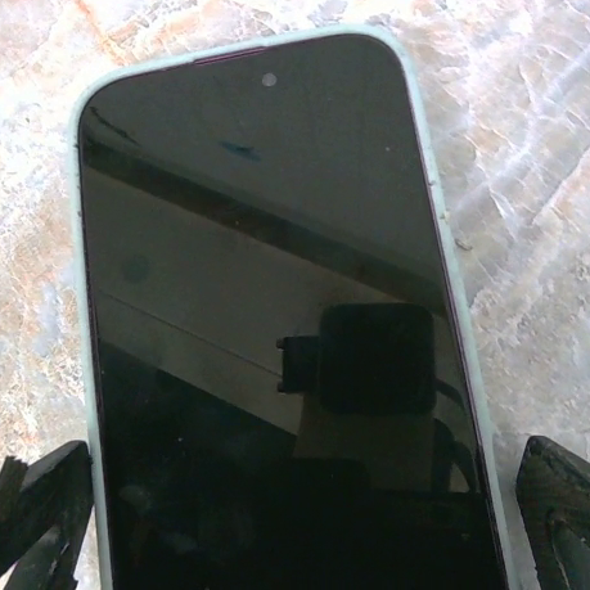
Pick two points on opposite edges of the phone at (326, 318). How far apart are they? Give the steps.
Physical span: about 7.4 cm
Edges: (85, 342), (466, 305)
Span in the image = sqrt((466 - 85)^2 + (342 - 305)^2) = 383 px
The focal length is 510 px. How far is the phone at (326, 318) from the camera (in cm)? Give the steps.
Distance = focal length * physical span / span in the image = 510 * 7.4 / 383 = 9.9 cm
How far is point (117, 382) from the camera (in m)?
0.097
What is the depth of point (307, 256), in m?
0.096
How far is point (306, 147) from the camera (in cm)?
10.0
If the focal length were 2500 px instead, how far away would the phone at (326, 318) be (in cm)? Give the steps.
Distance = focal length * physical span / span in the image = 2500 * 7.4 / 383 = 48.3 cm
